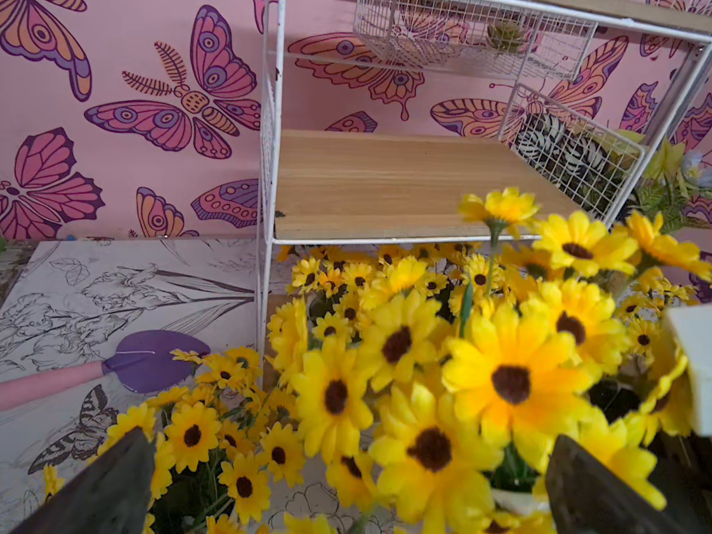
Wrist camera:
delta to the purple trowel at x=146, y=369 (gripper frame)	22.5cm left; 24.0cm down; 26.6cm forward
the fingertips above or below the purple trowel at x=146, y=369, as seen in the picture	below
